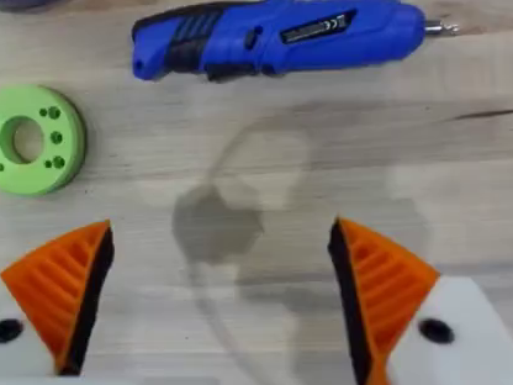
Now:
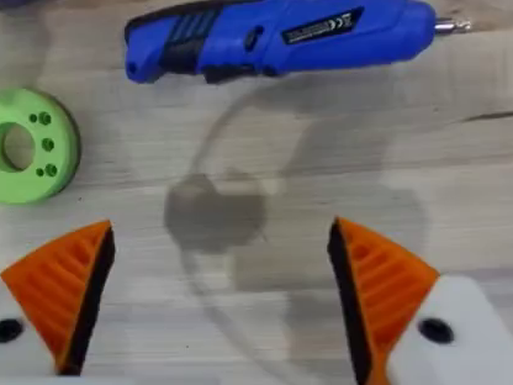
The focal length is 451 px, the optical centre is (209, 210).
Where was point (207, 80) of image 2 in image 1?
[210, 78]
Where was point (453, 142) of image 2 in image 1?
[444, 139]
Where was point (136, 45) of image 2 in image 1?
[142, 44]
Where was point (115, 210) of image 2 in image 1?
[119, 203]
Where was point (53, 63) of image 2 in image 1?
[64, 62]
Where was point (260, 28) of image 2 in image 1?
[260, 29]
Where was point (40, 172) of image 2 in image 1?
[48, 164]
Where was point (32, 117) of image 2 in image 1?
[42, 112]
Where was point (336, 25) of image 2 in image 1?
[330, 25]
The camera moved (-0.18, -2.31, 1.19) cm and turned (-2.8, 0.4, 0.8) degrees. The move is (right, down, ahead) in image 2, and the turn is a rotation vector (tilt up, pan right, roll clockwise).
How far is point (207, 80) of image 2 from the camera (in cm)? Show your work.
In image 1: (210, 78)
Lens distortion: small
Corrected for the turn = (210, 78) rotated by (2.8, -0.4, -0.8) degrees = (205, 54)
Parallax in y = 54 - 80 = -26 px
Pixels from centre = 54 - 210 = -156 px
Depth = (focal length * move down - pixels from centre * move ahead) / parallax = (451 * (-2.31) - (-156) * 1.19) / (-26) = (-1041.81 - (-185.64)) / (-26) = -856.17 / (-26) = 32.9 cm
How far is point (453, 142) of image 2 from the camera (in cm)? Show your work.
In image 1: (444, 139)
Lens distortion: small
Corrected for the turn = (444, 139) rotated by (2.8, -0.4, -0.8) degrees = (441, 113)
Parallax in y = 113 - 142 = -29 px
Pixels from centre = 113 - 210 = -97 px
Depth = (focal length * move down - pixels from centre * move ahead) / parallax = (451 * (-2.31) - (-97) * 1.19) / (-29) = (-1041.81 - (-115.43)) / (-29) = -926.38 / (-29) = 31.9 cm
